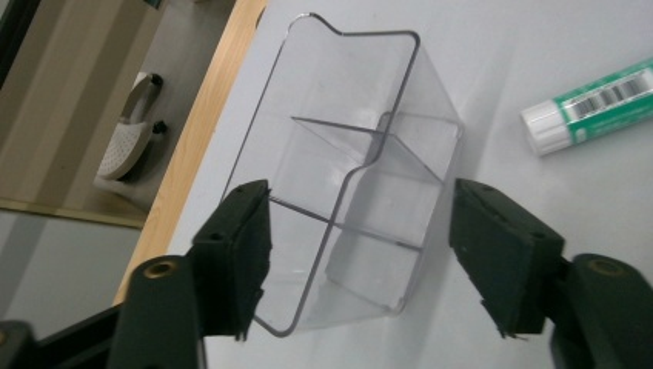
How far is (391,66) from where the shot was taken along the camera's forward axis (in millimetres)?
165

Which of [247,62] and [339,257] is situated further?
[247,62]

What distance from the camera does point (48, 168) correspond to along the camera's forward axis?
1086 millimetres

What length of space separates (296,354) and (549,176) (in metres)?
0.19

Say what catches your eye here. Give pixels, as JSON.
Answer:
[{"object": "divided organizer", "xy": [362, 162]}]

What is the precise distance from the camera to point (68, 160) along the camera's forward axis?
1.13 meters

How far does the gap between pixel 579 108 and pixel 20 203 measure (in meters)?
1.40

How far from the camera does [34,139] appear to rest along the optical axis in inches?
41.04

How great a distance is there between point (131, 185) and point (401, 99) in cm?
186.6

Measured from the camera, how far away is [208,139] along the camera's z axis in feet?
1.26

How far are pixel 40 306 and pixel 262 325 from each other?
4.717 ft

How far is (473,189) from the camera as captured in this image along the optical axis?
0.09 metres

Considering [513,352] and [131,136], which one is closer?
[513,352]

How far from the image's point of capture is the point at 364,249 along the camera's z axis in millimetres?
140

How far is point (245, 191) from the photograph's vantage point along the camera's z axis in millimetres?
93

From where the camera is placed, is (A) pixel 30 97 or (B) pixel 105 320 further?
(A) pixel 30 97

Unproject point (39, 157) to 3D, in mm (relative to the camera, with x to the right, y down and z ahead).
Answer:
(-919, -85, 1061)

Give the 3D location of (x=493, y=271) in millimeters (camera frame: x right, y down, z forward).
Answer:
(41, 21, 81)
